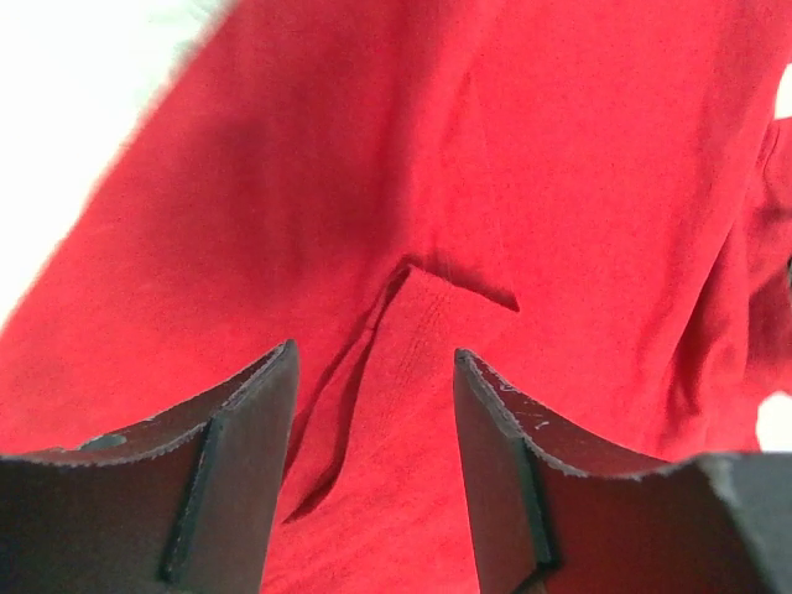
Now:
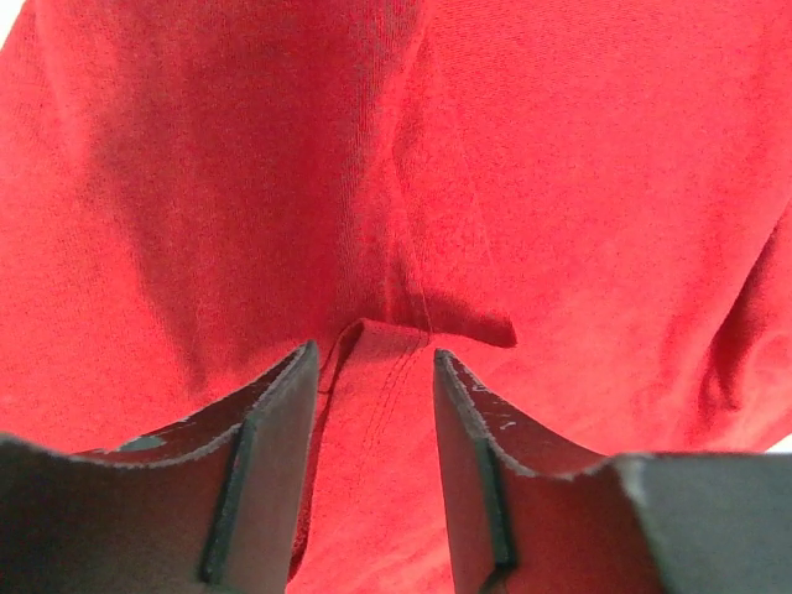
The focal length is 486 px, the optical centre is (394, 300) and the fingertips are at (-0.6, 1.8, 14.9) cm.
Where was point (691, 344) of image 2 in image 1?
[658, 348]
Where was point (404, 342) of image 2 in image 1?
[437, 289]
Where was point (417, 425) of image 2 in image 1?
[438, 371]
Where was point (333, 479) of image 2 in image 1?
[368, 409]
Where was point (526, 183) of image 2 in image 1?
[531, 183]
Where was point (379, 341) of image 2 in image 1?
[417, 289]
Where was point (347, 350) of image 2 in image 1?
[391, 294]
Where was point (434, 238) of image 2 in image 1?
[461, 218]
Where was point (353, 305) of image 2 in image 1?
[399, 257]
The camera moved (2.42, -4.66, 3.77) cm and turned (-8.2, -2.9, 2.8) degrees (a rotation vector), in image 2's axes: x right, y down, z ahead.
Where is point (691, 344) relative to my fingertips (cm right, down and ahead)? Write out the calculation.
In image 1: (658, 348)
Lens distortion: small
With the camera's turn undone = (658, 348) rotated by (8.2, 2.9, -2.8) degrees = (691, 265)
Shift in y = 265 - 344 = -79 px
Pixels from centre = 265 - 300 = -35 px
Depth = (focal length * move down - pixels from centre * move ahead) / shift = (486 * (-4.66) - (-35) * 3.77) / (-79) = (-2264.76 - (-131.95)) / (-79) = -2132.81 / (-79) = 27.0 cm
Right of the camera ≈ 16.7 cm
Down from the camera ≈ 2.5 cm
From the fingertips = (right, down, depth) - fingertips = (16.7, 2.5, 27.0) - (-0.6, 1.8, 14.9) = (17.3, 0.7, 12.1) cm
Between the fingers? no
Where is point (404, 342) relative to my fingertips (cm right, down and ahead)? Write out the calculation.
In image 1: (437, 289)
Lens distortion: small
With the camera's turn undone = (437, 289) rotated by (8.2, 2.9, -2.8) degrees = (460, 216)
Shift in y = 216 - 342 = -126 px
Pixels from centre = 216 - 300 = -84 px
Depth = (focal length * move down - pixels from centre * move ahead) / shift = (486 * (-4.66) - (-84) * 3.77) / (-126) = (-2264.76 - (-316.68)) / (-126) = -1948.08 / (-126) = 15.5 cm
Right of the camera = (x - centre x) * depth / focal length = (404 - 394) * 15.5 / 486 = 0.3 cm
Down from the camera = (y - centre y) * depth / focal length = (342 - 300) * 15.5 / 486 = 1.3 cm
From the fingertips = (right, down, depth) - fingertips = (0.3, 1.3, 15.5) - (-0.6, 1.8, 14.9) = (0.9, -0.5, 0.6) cm
Between the fingers? maybe
